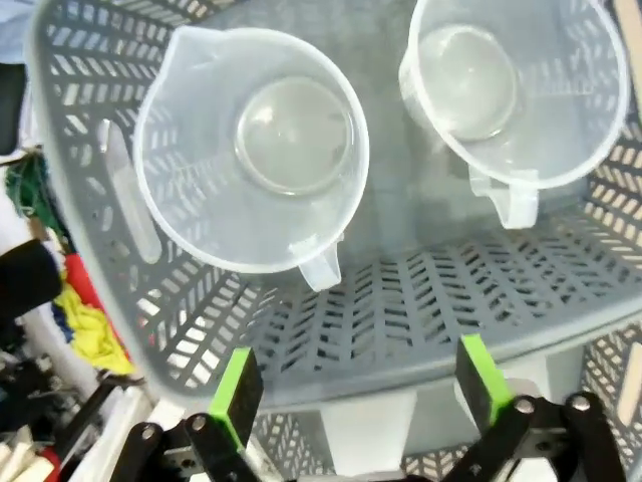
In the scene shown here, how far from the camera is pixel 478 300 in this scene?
17.4 cm

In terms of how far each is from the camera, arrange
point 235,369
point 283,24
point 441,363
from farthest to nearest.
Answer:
point 283,24, point 441,363, point 235,369

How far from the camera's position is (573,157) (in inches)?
5.22

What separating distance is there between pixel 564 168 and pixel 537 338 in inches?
2.93

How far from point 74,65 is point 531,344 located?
0.842 ft

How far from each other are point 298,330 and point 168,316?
0.075 meters

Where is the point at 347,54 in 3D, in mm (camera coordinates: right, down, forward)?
(15, -125, 215)

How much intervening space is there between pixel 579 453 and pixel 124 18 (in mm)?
271

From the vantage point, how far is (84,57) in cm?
14.5

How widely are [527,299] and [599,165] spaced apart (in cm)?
13.2

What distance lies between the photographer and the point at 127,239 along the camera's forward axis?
0.170 meters

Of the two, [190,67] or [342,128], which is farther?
[342,128]

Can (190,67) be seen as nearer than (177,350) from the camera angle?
Yes

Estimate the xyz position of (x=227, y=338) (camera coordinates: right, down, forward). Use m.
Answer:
(-0.060, 0.057, 0.215)

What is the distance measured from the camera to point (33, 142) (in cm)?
121.8

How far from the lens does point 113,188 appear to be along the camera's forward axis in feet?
0.544

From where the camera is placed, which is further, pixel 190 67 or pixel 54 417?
pixel 54 417

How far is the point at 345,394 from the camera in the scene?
0.153 metres

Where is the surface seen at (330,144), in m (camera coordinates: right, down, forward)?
(0.004, -0.068, 0.236)

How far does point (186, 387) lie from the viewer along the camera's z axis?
6.88 inches

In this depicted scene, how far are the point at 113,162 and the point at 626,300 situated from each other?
10.44 inches

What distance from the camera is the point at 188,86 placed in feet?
0.462

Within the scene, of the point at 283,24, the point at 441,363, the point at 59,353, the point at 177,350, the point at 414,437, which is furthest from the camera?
the point at 59,353
